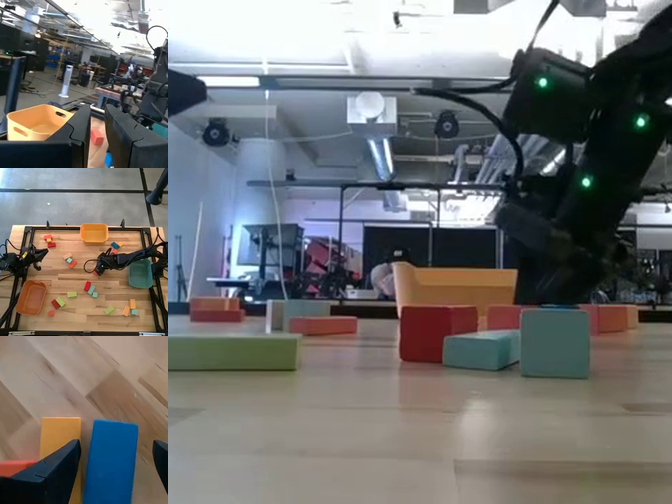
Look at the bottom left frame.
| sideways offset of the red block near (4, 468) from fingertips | Left 0.075m. |
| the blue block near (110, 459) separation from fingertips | 0.017m. |
